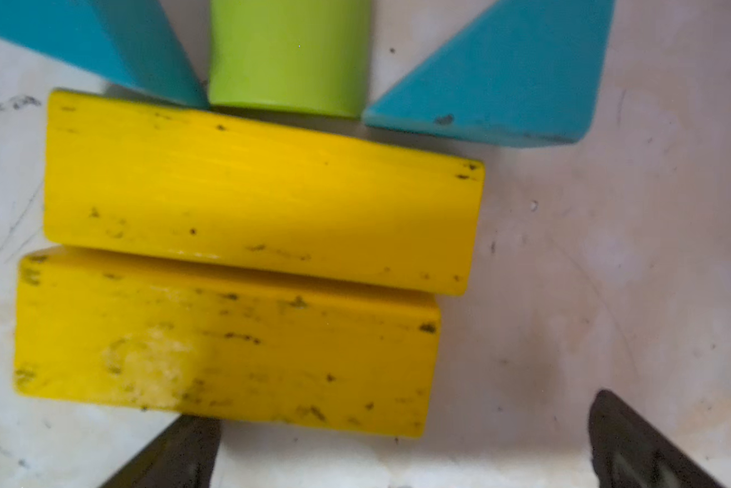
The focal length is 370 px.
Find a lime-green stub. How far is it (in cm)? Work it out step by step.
Location: (289, 24)
Opposite edges: (211, 21), (371, 27)
Span in pixels = sqrt((371 - 211)**2 + (27 - 21)**2) = 160 px
Real span ~ 3.4 cm
Distance = focal length * real span / span in pixels = 370 * 3.4 / 160 = 7.9 cm
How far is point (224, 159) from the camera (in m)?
0.078
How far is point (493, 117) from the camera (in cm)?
6.7
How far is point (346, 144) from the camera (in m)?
0.079
